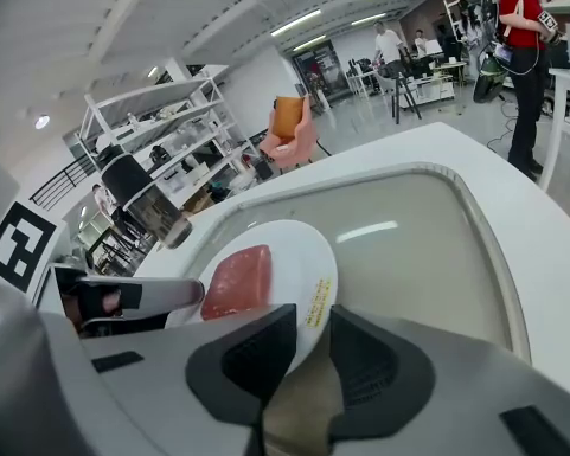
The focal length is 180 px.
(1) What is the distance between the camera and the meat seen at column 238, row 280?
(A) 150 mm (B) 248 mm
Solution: A
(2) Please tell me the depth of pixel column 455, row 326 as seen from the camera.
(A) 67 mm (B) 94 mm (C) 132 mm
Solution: A
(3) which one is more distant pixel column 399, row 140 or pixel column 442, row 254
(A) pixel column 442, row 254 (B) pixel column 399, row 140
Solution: B
